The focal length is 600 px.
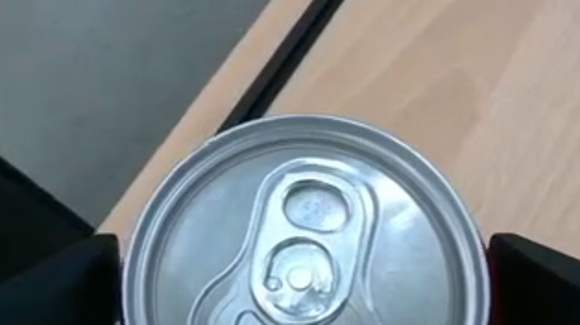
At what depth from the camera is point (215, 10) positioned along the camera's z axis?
4.396 feet

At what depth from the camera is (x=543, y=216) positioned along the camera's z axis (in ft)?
0.706

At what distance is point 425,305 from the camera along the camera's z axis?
85 millimetres

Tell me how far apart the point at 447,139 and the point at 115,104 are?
1126 mm

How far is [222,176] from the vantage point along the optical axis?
9.2cm

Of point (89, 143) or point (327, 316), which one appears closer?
point (327, 316)

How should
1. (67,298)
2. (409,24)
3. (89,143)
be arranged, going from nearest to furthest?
(67,298) → (409,24) → (89,143)

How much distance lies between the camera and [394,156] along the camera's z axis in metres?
0.093

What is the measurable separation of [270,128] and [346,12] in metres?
0.173

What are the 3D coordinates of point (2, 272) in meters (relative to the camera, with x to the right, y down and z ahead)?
(-0.311, 0.119, 0.625)

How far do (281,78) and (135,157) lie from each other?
100.9 centimetres

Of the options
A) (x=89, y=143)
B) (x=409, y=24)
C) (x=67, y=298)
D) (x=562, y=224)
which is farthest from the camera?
(x=89, y=143)

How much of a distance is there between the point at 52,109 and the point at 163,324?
4.229 ft

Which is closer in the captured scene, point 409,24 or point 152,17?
point 409,24

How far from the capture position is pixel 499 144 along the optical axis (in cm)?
22.6

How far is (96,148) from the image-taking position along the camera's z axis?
122.4 cm

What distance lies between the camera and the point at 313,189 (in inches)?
3.55

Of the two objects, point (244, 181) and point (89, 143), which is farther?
point (89, 143)

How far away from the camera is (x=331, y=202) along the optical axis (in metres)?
0.090

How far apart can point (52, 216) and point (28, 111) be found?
596 millimetres

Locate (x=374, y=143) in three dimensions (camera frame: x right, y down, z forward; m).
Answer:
(0.013, -0.003, 0.093)

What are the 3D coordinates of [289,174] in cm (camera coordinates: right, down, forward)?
(0.0, 0.2, 9.0)
